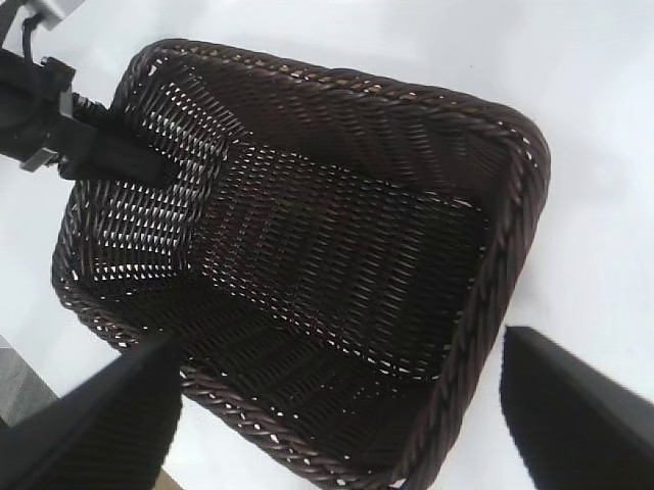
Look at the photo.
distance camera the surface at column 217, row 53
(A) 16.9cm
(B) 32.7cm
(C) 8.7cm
(B)
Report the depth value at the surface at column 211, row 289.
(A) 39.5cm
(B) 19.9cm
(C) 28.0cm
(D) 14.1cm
(A)
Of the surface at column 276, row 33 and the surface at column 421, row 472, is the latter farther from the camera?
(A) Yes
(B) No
(B)
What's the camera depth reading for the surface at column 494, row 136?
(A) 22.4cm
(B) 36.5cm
(A)
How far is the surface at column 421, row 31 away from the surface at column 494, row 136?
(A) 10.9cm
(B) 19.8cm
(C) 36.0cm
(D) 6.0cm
(B)
